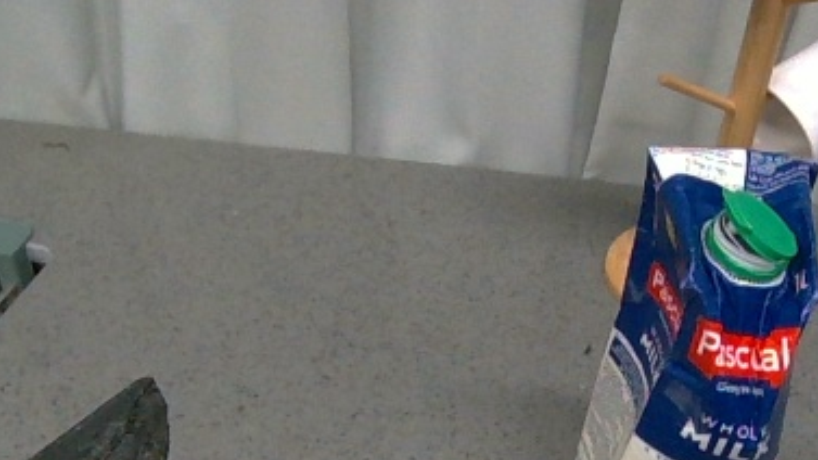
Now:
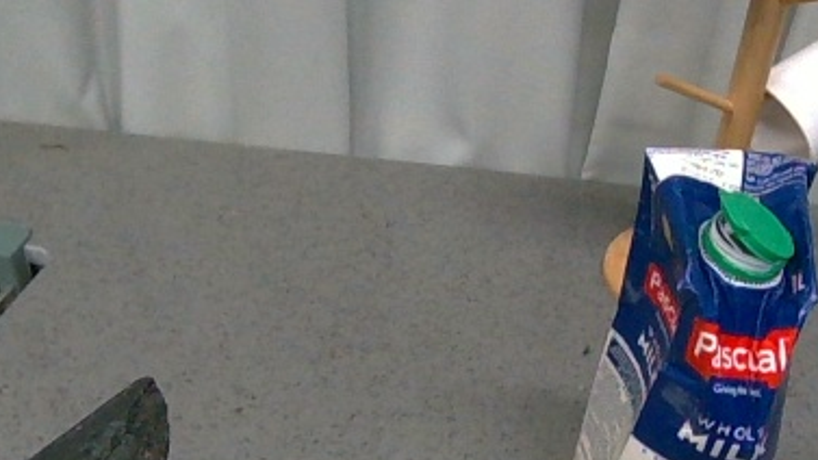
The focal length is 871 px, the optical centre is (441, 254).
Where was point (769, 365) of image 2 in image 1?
[772, 364]
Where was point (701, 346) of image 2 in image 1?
[705, 344]
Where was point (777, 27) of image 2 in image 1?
[780, 26]
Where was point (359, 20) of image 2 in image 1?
[361, 19]
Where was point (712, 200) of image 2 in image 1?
[716, 199]
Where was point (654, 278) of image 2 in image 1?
[657, 277]
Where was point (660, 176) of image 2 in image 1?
[664, 175]
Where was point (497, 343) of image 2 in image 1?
[499, 342]
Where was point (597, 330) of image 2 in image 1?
[599, 329]
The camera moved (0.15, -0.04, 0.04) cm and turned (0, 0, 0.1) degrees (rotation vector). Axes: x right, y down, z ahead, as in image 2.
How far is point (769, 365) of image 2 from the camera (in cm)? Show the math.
Match in image 1: (772, 364)
Lens distortion: small
With the camera's turn undone = (772, 364) rotated by (0, 0, -0.1) degrees = (772, 363)
Shift in x = 772 - 769 = 3 px, too small to triangulate
Depth by eye: about 29.6 cm
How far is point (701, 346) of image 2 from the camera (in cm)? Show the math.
Match in image 1: (705, 344)
Lens distortion: small
With the camera's turn undone = (705, 344) rotated by (0, 0, -0.1) degrees = (705, 344)
Shift in x = 705 - 701 = 4 px, too small to triangulate
Depth by eye: about 29.7 cm
